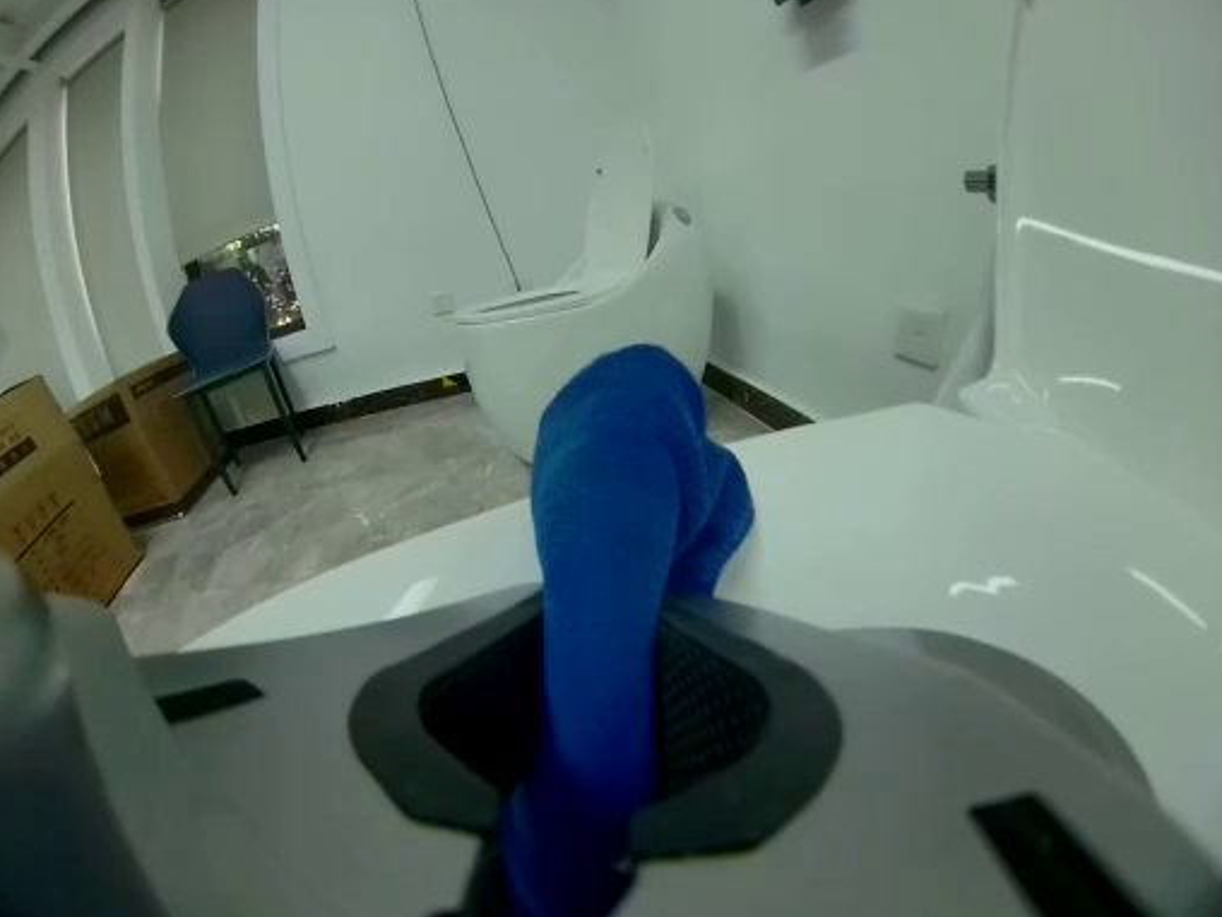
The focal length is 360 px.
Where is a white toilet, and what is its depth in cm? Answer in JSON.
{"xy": [636, 285], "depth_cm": 75.5}
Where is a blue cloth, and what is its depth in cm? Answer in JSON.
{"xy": [643, 506], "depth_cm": 9.5}
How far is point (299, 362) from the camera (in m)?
1.369
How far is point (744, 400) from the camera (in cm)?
109.2
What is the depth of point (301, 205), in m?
1.135
